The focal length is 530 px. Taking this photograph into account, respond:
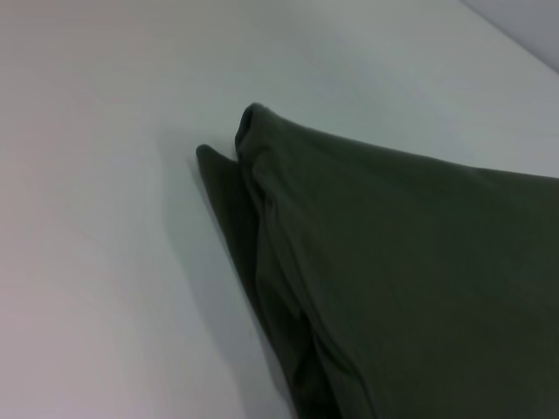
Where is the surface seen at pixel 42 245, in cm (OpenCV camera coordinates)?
(-10.1, 1.4, 23.4)

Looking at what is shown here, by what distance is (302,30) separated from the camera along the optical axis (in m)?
0.586

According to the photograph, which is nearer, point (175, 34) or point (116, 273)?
point (116, 273)

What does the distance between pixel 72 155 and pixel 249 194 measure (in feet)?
0.326

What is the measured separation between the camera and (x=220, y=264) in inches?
10.46

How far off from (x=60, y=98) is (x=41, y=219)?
4.14 inches

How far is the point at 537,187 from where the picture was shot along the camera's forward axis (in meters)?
0.501

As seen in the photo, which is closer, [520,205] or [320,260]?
[320,260]

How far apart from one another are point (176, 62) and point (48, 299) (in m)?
0.248

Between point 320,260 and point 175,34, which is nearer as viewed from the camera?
point 320,260

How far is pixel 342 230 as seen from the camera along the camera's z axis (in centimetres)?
32.7

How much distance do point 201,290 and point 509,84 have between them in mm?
661

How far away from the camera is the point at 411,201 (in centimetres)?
38.9

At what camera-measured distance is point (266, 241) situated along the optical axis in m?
0.289

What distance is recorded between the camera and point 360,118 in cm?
46.5

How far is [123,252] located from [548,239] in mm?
338

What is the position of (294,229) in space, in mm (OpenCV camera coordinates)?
(12, 9, 299)

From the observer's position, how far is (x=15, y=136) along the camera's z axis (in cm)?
27.9

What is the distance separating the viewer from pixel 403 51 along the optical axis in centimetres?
67.3

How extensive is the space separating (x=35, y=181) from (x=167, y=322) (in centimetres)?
10.0

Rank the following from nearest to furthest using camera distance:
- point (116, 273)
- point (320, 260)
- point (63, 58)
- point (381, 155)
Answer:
1. point (116, 273)
2. point (320, 260)
3. point (63, 58)
4. point (381, 155)

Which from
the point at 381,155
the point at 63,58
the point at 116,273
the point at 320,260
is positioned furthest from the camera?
the point at 381,155

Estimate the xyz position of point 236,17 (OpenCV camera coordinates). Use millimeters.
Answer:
(-37, -197, 538)
